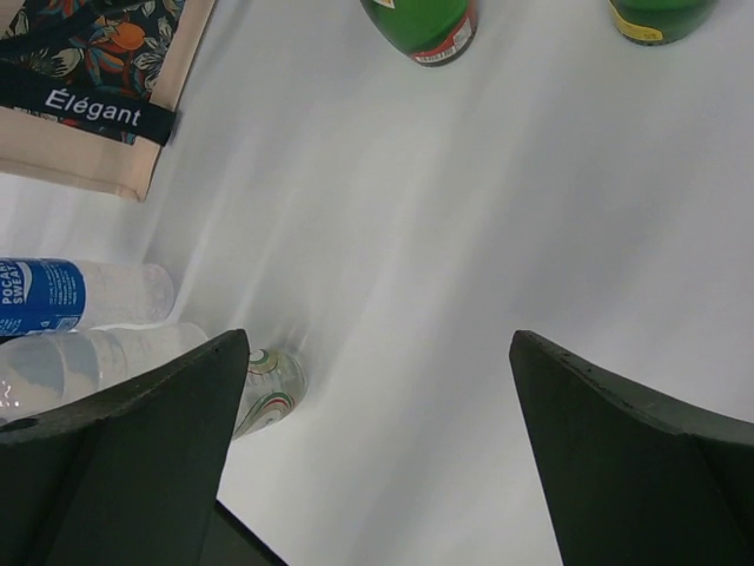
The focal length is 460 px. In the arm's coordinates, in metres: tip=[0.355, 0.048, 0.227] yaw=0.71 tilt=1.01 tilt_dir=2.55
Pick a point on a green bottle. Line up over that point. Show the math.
Green bottle: pixel (650, 22)
Going straight down, the gripper lands at: (494, 323)
Gap right in the image: about 0.104 m
Gap up in the image: about 0.179 m
Image right, in the arm's axes = (cos(yaw), sin(yaw)) = (cos(0.71), sin(0.71)) = (0.758, 0.652)
Image up, in the arm's axes = (-sin(yaw), cos(yaw)) = (-0.652, 0.758)
Move = gap right * image right + gap up * image up = 0.104 * (0.758, 0.652) + 0.179 * (-0.652, 0.758) = (-0.038, 0.203) m
Goal = tip + move = (0.355, 0.048) + (-0.038, 0.203) = (0.317, 0.251) m
Distance to move = sqrt((-0.038)^2 + 0.203^2) = 0.207 m
Already lined up (within 0.02 m)? 0.207 >= 0.02, so no
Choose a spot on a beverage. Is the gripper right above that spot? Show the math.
Beverage: pixel (48, 295)
Going straight down, the gripper lands at: (494, 323)
Gap right in the image: about -0.333 m
Gap up in the image: about 0.025 m
Image right, in the arm's axes = (cos(yaw), sin(yaw)) = (cos(0.71), sin(0.71)) = (0.758, 0.652)
Image up, in the arm's axes = (-sin(yaw), cos(yaw)) = (-0.652, 0.758)
Move = gap right * image right + gap up * image up = -0.333 * (0.758, 0.652) + 0.025 * (-0.652, 0.758) = (-0.269, -0.198) m
Goal = tip + move = (0.355, 0.048) + (-0.269, -0.198) = (0.086, -0.150) m
Distance to move = sqrt((-0.269)^2 + (-0.198)^2) = 0.334 m
Lined up (within 0.02 m)? 0.334 >= 0.02, so no
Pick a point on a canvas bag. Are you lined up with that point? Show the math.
Canvas bag: pixel (45, 147)
Going straight down, the gripper lands at: (494, 323)
Gap right in the image: about -0.391 m
Gap up in the image: about 0.163 m
Image right, in the arm's axes = (cos(yaw), sin(yaw)) = (cos(0.71), sin(0.71)) = (0.758, 0.652)
Image up, in the arm's axes = (-sin(yaw), cos(yaw)) = (-0.652, 0.758)
Move = gap right * image right + gap up * image up = -0.391 * (0.758, 0.652) + 0.163 * (-0.652, 0.758) = (-0.403, -0.131) m
Goal = tip + move = (0.355, 0.048) + (-0.403, -0.131) = (-0.048, -0.083) m
Distance to move = sqrt((-0.403)^2 + (-0.131)^2) = 0.424 m
Lined up (within 0.02 m)? 0.424 >= 0.02, so no
